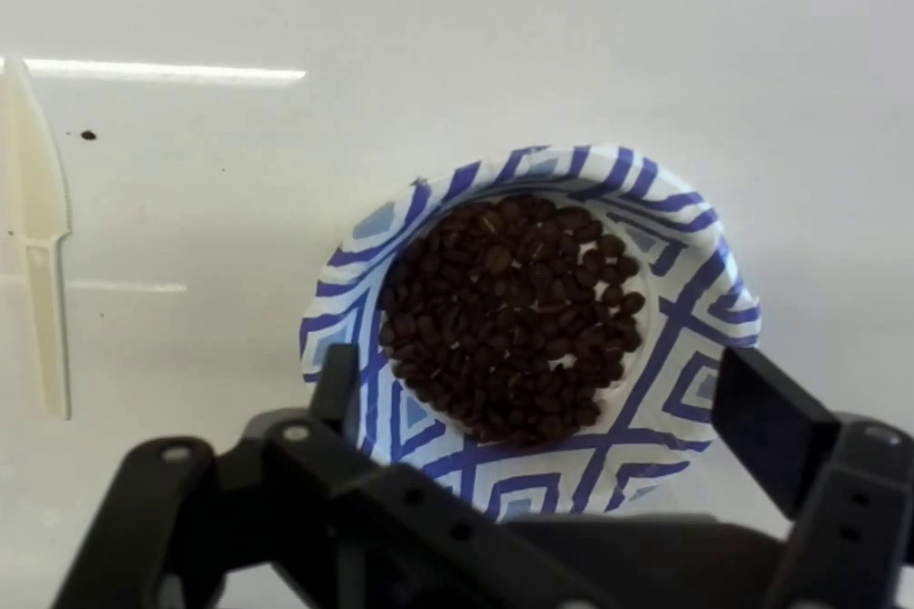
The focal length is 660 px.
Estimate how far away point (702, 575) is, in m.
0.085
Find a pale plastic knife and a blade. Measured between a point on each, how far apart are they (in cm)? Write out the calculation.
Pale plastic knife: pixel (42, 200), depth ≈ 24.3 cm
Blade: pixel (30, 137), depth ≈ 23.2 cm
Difference in the image plane ≈ 2.1 cm
Depth difference = 24.3 − 23.2 = 1.1 cm
Distance = √(difference in the image plane² + depth difference²) = √(2.1² + 1.1²) = 2.4 cm
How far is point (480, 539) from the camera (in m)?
0.083
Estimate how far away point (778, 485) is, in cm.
13.3
